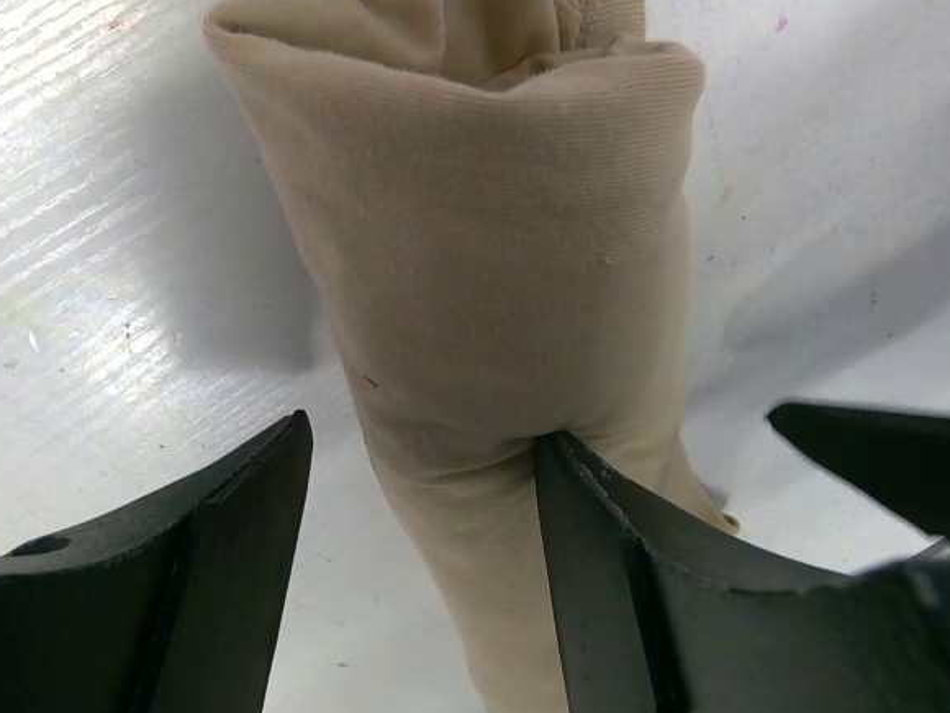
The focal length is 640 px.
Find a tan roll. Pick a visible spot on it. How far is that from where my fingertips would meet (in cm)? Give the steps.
Where the fingertips would meet: pixel (420, 433), depth ≈ 14.9 cm
Tan roll: pixel (482, 238), depth ≈ 11.5 cm
Ahead = object depth − fingertip depth = 11.5 − 14.9 = -3.4 cm
Right of the fingertips ≈ 1.2 cm
Down from the fingertips ≈ -3.9 cm
Distance = √(ahead² + right² + down²) = √((-3.4)² + 1.2² + (-3.9)²) = 5.3 cm
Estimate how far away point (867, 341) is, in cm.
22.0
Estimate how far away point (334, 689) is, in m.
0.238
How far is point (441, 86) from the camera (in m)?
0.102
